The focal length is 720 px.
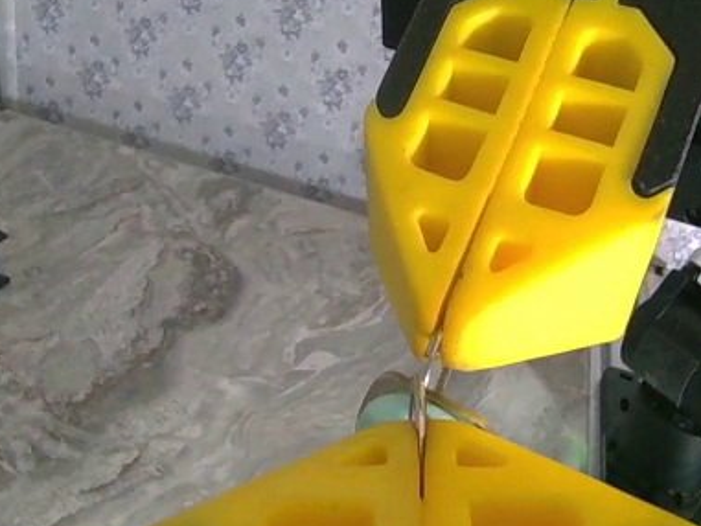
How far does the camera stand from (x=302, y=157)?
0.824 metres

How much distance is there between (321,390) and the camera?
0.518m

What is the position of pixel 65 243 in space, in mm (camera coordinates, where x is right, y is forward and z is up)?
(-236, 620, 17)

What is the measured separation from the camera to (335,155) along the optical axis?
0.811m

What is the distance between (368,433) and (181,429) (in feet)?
1.334

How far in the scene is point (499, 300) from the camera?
0.103 meters

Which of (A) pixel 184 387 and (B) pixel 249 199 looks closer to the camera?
(A) pixel 184 387

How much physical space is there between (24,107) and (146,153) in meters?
0.234

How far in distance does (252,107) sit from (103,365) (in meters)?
0.394

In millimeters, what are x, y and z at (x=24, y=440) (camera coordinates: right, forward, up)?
(-189, 446, -102)

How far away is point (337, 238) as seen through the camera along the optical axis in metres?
0.695

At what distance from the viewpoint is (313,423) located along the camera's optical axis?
19.36 inches

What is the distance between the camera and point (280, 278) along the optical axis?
24.55 inches

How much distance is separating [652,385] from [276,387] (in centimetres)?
24.8

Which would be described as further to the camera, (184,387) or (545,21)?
(184,387)

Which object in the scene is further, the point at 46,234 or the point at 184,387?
the point at 46,234

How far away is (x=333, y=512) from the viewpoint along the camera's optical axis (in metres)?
0.074

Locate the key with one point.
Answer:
(422, 403)
